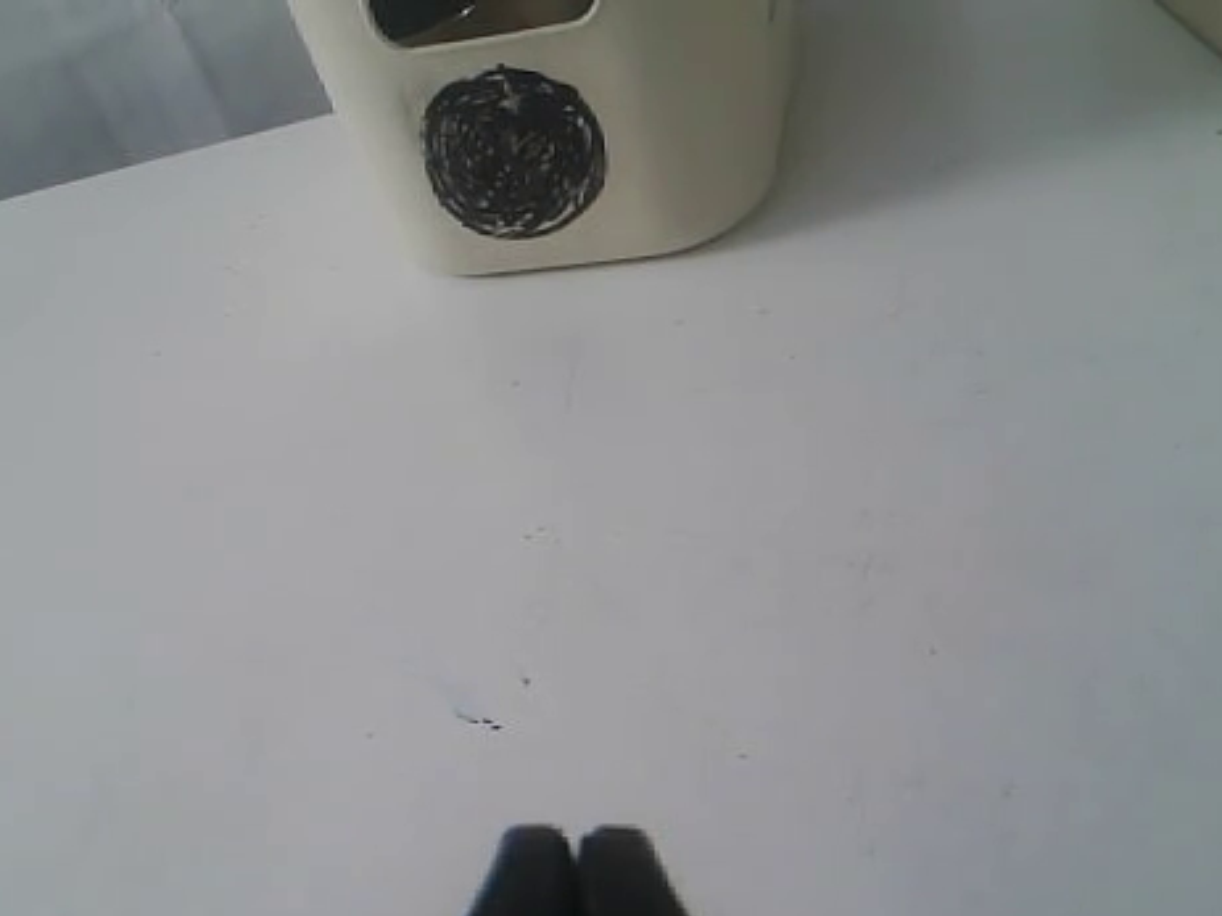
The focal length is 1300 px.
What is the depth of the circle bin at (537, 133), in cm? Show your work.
Actual size ≈ 15.3 cm
Edges: (357, 137), (779, 137)
Size in the image = 779 - 357 = 422 px
Depth = focal length · actual size / size in the image = 1300 · 15.3 / 422 = 47.1 cm
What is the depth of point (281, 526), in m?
0.415
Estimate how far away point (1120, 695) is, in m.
0.288
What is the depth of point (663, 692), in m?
0.319
